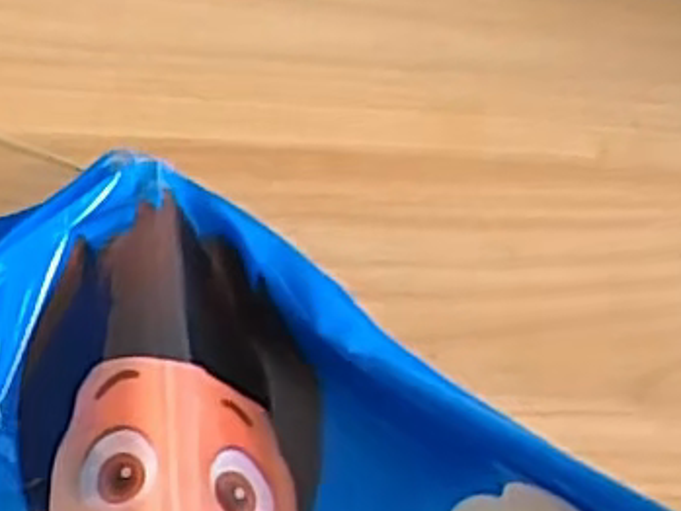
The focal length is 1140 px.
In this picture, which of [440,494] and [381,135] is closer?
[440,494]

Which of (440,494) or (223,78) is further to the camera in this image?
(223,78)

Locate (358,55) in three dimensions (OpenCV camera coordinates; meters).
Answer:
(0.009, -0.113, 0.651)

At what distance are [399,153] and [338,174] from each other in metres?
0.04

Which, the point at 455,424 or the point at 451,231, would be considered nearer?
the point at 455,424

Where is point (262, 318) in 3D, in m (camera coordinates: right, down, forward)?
(-0.034, 0.028, 0.506)

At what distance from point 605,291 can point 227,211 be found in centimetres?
18.7

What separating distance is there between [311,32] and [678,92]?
205 mm

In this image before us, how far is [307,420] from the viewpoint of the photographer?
48.3 cm

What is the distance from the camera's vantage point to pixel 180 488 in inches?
17.25

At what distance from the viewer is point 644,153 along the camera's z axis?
634mm

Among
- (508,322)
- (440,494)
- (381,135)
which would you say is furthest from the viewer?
(381,135)

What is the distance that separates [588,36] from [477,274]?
0.19 metres

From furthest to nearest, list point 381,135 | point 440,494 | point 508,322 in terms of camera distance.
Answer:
point 381,135 → point 508,322 → point 440,494

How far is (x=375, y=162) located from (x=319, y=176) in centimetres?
3.2

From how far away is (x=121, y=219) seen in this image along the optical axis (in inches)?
19.82

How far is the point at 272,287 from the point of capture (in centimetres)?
49.6

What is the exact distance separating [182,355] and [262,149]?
0.16 metres

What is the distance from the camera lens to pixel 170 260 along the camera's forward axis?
0.50 metres

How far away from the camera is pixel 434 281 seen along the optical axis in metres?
0.57

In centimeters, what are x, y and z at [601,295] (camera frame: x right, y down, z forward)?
(12.1, 1.8, 57.3)

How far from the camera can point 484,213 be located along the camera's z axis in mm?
596

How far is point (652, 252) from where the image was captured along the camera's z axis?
591mm
